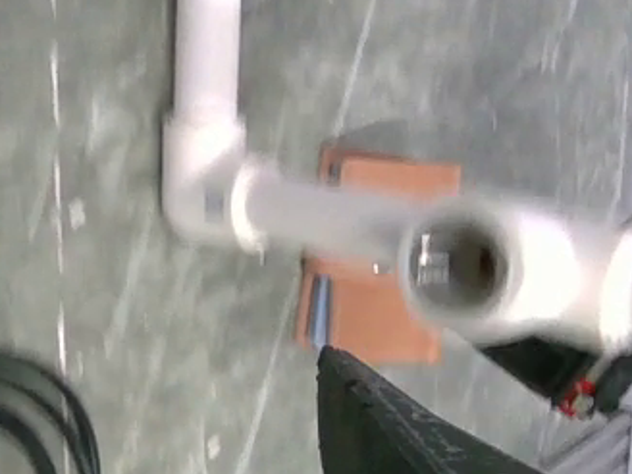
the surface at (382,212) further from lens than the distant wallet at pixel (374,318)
Nope
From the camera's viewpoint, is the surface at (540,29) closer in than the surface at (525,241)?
Nope
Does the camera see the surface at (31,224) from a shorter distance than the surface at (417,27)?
Yep
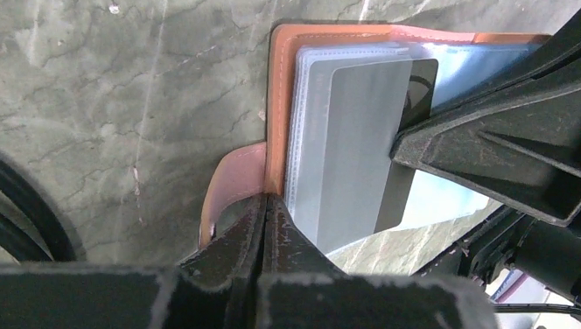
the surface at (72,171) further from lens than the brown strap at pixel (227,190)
Nope
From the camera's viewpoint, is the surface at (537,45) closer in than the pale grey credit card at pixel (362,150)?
Nope
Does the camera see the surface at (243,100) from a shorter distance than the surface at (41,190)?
Nope
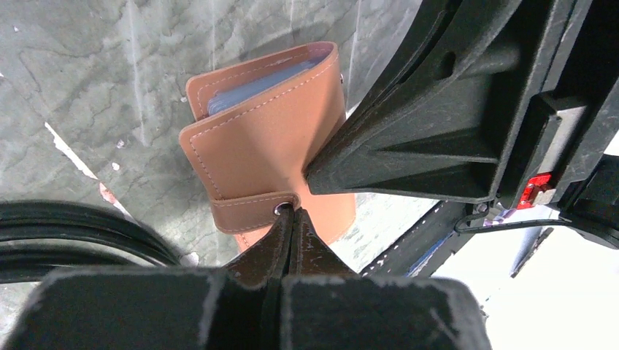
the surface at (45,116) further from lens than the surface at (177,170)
Nope
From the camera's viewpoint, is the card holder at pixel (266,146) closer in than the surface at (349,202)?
Yep
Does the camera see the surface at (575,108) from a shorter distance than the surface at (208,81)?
Yep
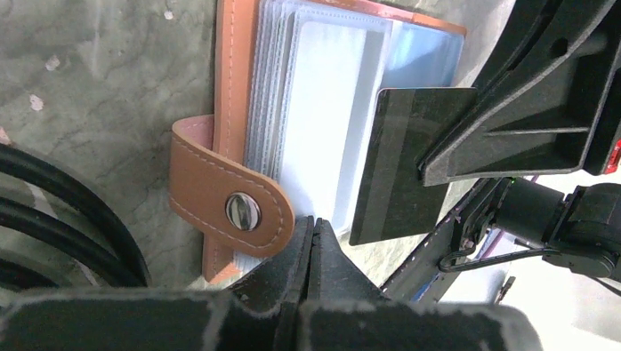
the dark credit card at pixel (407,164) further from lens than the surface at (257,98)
Yep
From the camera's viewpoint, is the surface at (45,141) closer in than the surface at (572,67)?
Yep
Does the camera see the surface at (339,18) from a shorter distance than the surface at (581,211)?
Yep
